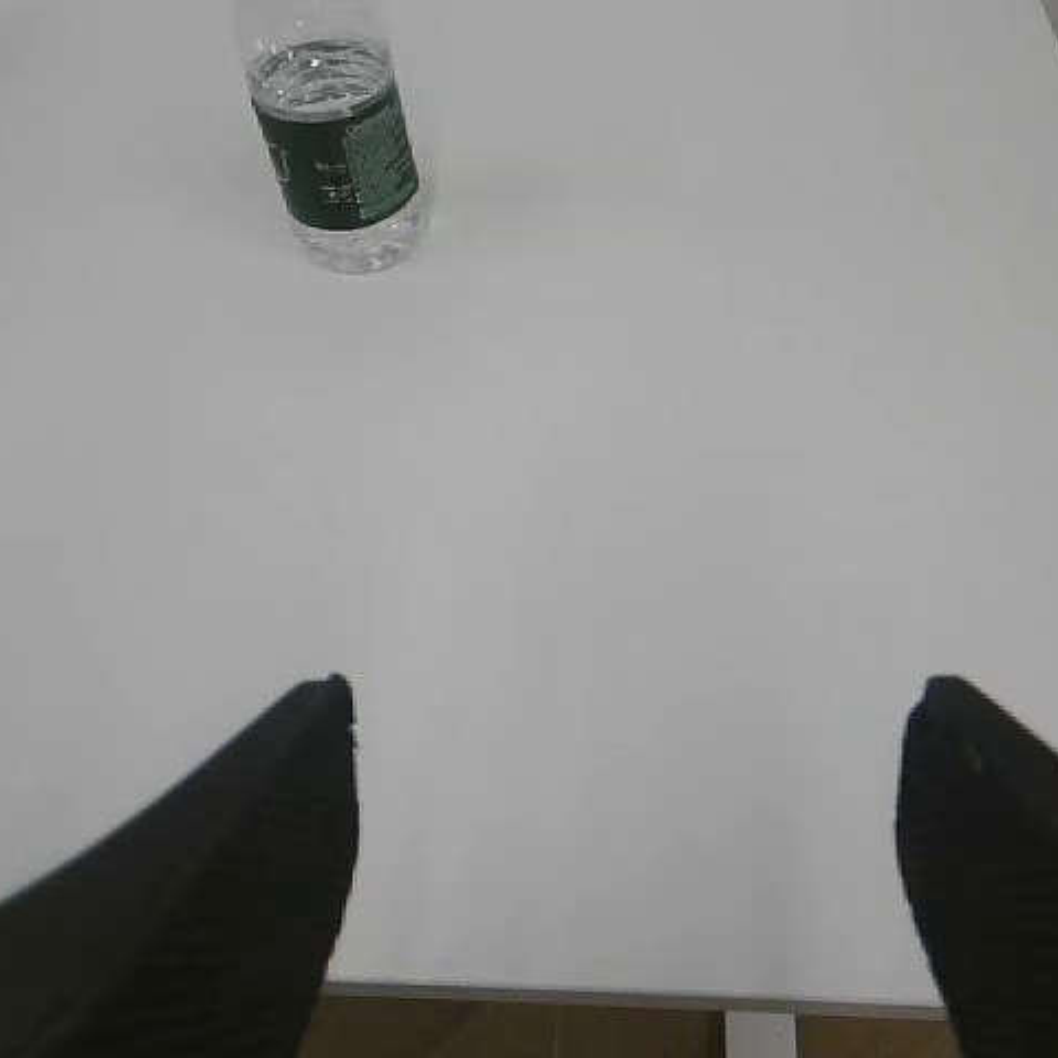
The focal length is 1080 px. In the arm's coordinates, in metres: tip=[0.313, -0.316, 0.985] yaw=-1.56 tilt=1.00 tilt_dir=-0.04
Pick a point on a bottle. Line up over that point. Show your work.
Bottle: pixel (316, 56)
Spot straight below the gripper: (557, 1004)
Error right in the image ≈ -0.101 m
Error up in the image ≈ 0.334 m
Image right, in the arm's axes = (cos(yaw), sin(yaw)) = (cos(-1.56), sin(-1.56)) = (0.011, -1.000)
Image up, in the arm's axes = (-sin(yaw), cos(yaw)) = (1.000, 0.011)
Move = error right * image right + error up * image up = -0.101 * (0.011, -1.000) + 0.334 * (1.000, 0.011) = (0.333, 0.105) m
Target = tip + move = (0.313, -0.316) + (0.333, 0.105) = (0.646, -0.211) m
Distance to move = sqrt(0.333^2 + 0.105^2) = 0.349 m
Lined up to begin with (within 0.02 m)? 0.349 >= 0.02, so no
